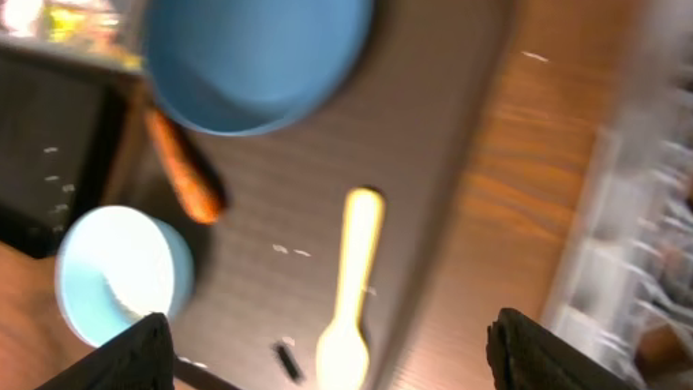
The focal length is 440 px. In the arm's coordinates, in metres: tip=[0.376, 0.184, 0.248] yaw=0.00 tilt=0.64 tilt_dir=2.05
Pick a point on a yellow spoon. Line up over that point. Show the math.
Yellow spoon: at (341, 352)
Where the gripper would land: (434, 277)
Gap right in the picture ≈ -0.070 m
Gap up in the picture ≈ -0.059 m
Picture right, in the arm's axes = (cos(yaw), sin(yaw)) = (cos(0.00), sin(0.00)) = (1.000, 0.000)
Picture up, in the arm's axes = (-sin(yaw), cos(yaw)) = (0.000, 1.000)
Move = gap right · picture right + gap up · picture up = -0.070 · (1.000, 0.000) + (-0.059) · (0.000, 1.000) = (-0.070, -0.059) m
Goal = tip + move = (0.376, 0.184) + (-0.070, -0.059) = (0.306, 0.125) m
Distance to move = √((-0.070)² + (-0.059)²) = 0.092 m
Lined up already (within 0.02 m)? 0.092 ≥ 0.02, so no
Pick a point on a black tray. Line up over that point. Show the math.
Black tray: at (384, 141)
Where the gripper would land: (434, 277)
Gap right in the picture ≈ -0.036 m
Gap up in the picture ≈ 0.106 m
Picture right, in the arm's axes = (cos(yaw), sin(yaw)) = (cos(0.00), sin(0.00)) = (1.000, 0.000)
Picture up, in the arm's axes = (-sin(yaw), cos(yaw)) = (0.000, 1.000)
Move = gap right · picture right + gap up · picture up = -0.036 · (1.000, 0.000) + 0.106 · (0.000, 1.000) = (-0.036, 0.106) m
Goal = tip + move = (0.376, 0.184) + (-0.036, 0.106) = (0.340, 0.290) m
Distance to move = √((-0.036)² + 0.106²) = 0.112 m
Lined up already (within 0.02 m)? 0.112 ≥ 0.02, so no
